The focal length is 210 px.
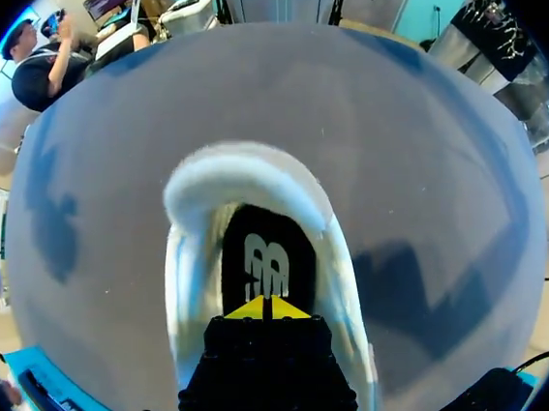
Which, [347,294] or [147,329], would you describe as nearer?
[347,294]

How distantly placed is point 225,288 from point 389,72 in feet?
1.03

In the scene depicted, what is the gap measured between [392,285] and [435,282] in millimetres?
58

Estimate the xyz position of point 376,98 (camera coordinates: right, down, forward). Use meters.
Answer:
(0.117, -0.125, 0.191)

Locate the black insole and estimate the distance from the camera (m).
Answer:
[265, 248], 0.121 m

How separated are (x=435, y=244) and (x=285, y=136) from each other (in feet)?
0.60

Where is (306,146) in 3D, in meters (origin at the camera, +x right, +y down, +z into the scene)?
(0.029, -0.054, 0.179)

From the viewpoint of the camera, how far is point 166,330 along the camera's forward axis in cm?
14.9

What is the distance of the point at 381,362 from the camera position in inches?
5.36

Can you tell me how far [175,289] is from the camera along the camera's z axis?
0.08m

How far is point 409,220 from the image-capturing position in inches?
6.43

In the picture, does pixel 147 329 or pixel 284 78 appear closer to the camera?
pixel 147 329

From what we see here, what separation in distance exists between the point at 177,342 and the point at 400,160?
231 millimetres

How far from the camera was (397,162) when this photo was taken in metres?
0.17

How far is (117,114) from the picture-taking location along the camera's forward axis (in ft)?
0.66

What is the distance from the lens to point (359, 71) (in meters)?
0.20

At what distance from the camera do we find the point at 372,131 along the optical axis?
0.18 m

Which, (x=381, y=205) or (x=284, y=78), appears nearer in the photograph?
(x=381, y=205)
